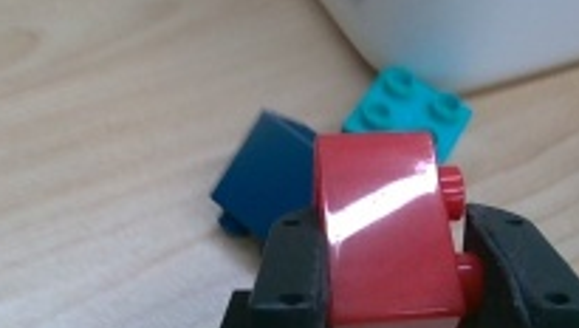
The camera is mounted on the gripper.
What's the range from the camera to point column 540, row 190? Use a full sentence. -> The distance from the camera to point column 540, row 190 is 20 cm.
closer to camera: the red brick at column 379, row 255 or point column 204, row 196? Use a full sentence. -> Between the red brick at column 379, row 255 and point column 204, row 196, the one more in the foreground is the red brick at column 379, row 255.
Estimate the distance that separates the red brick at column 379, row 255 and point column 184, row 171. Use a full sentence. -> The estimated distance from point column 184, row 171 to the red brick at column 379, row 255 is 11 cm.
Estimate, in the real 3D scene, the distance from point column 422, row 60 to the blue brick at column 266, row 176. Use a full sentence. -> Measured point to point, point column 422, row 60 and the blue brick at column 266, row 176 are 7 cm apart.
